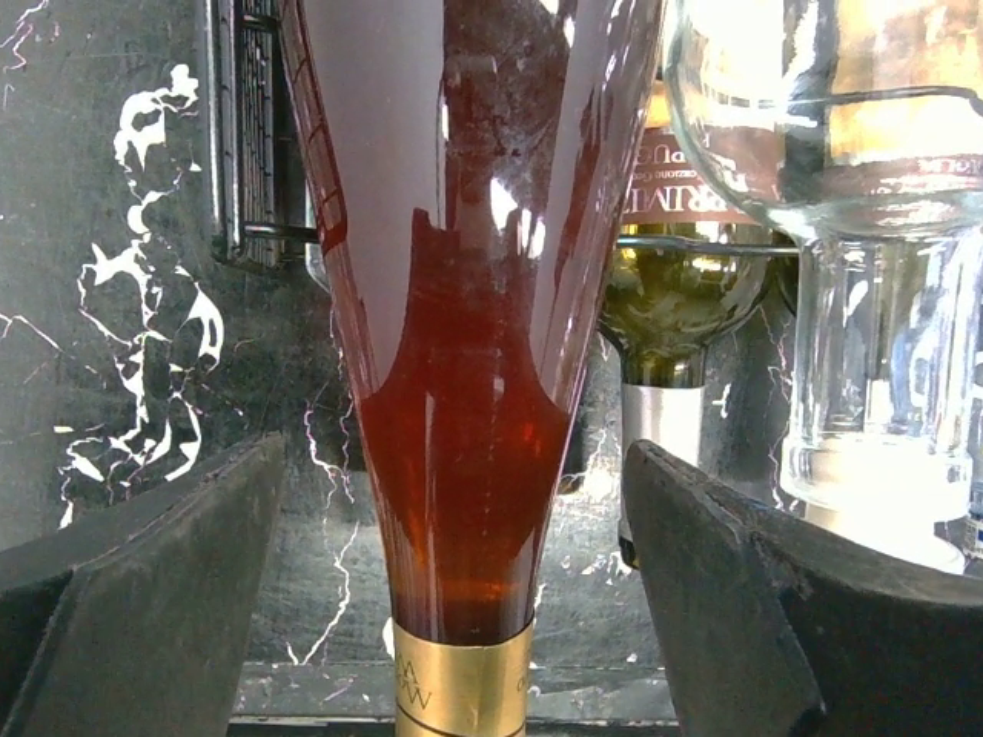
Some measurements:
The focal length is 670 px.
how far the wine bottle at (x=470, y=99) from gripper fingers
Reply in plain English. -> Something like 3.0 inches.
